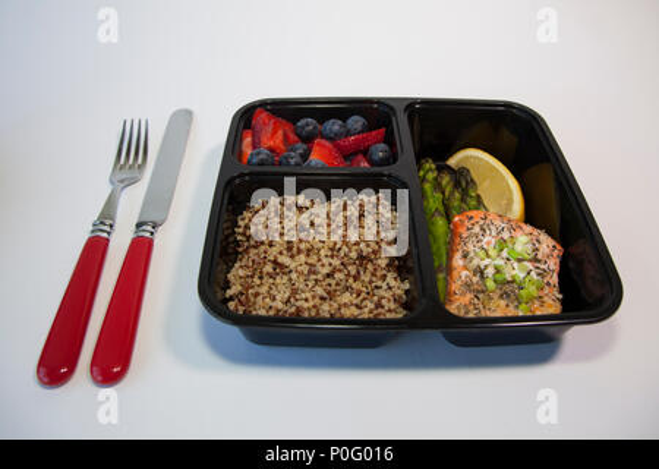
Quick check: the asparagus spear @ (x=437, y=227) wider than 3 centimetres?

no

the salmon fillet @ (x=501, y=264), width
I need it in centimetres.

Around 7.1 centimetres, I'd say.

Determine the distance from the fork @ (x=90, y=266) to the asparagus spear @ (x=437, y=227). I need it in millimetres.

222 millimetres

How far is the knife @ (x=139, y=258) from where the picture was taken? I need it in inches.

Looks like 13.8 inches.

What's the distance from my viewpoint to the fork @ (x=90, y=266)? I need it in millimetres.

Roughly 345 millimetres.

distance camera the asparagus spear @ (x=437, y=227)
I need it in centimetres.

Roughly 36.8 centimetres from the viewpoint.

